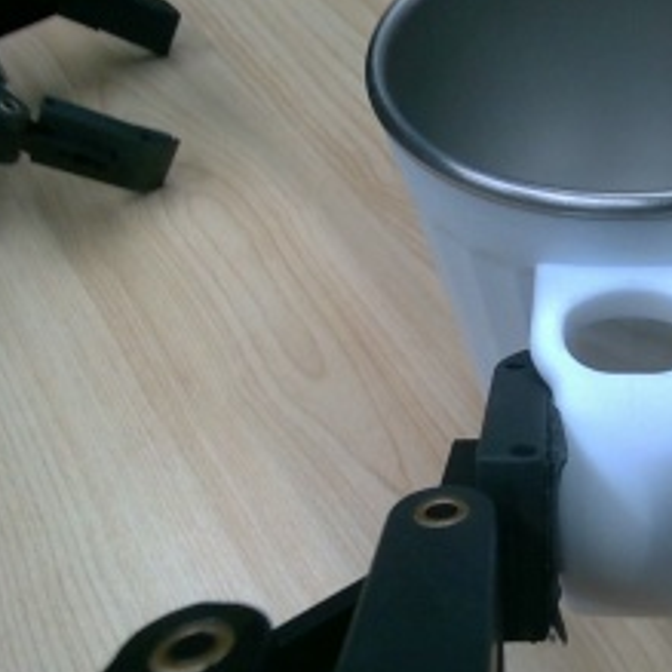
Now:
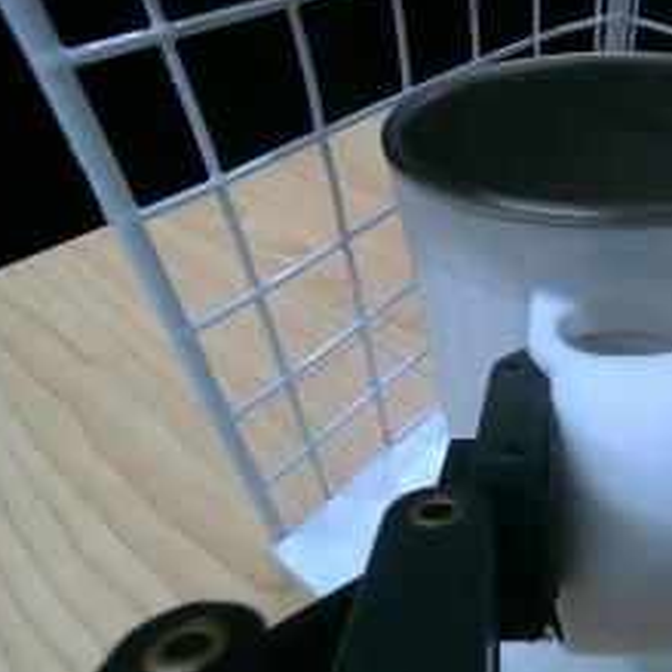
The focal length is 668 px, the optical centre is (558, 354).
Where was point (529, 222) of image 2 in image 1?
moved
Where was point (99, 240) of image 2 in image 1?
out of view
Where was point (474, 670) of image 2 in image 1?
on the gripper
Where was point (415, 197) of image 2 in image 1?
moved
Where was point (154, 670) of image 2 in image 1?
on the gripper
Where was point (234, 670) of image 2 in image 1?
on the gripper
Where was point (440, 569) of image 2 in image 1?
on the gripper
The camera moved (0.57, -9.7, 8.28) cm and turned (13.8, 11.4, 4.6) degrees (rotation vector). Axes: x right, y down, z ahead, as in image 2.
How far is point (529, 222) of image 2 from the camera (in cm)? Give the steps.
In image 1: it moved, so can't triangulate
Depth ≈ 8.5 cm
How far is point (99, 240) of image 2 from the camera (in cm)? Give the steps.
In image 1: out of view, so can't triangulate
Depth ≈ 29.7 cm
